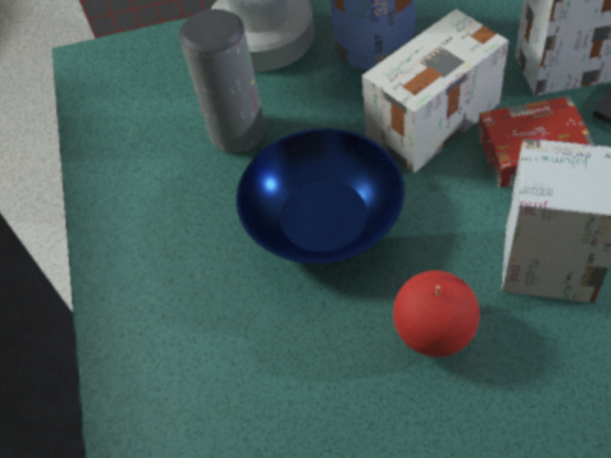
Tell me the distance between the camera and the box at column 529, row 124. 26.3 in
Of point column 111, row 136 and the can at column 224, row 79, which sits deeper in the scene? point column 111, row 136
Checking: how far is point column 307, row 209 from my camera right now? 26.5 in
